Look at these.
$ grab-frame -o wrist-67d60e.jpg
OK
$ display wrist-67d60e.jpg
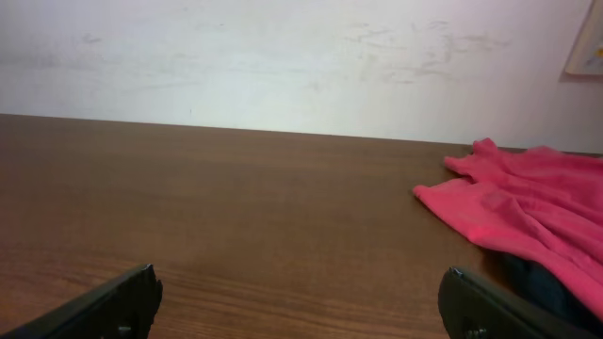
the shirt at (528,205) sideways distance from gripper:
Right 27.5 cm
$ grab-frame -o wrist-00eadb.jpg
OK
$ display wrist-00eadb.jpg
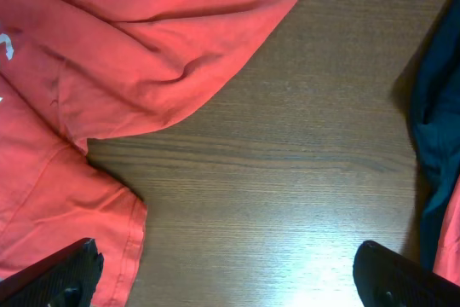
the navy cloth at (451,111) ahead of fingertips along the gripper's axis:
20.7 cm
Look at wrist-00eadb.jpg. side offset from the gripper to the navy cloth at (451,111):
Right 23.2 cm
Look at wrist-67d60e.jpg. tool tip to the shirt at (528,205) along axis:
24.5 cm
